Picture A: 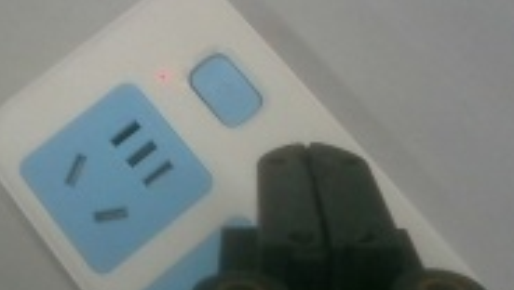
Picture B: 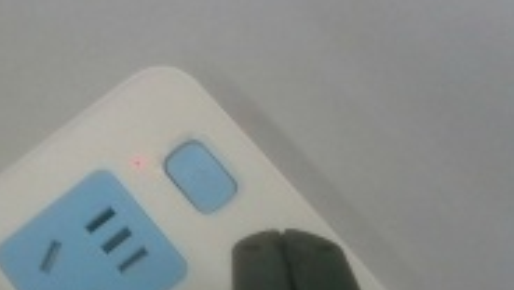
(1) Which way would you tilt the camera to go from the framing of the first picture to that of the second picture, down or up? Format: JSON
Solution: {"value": "up"}
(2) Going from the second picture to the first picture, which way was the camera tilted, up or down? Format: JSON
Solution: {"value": "down"}
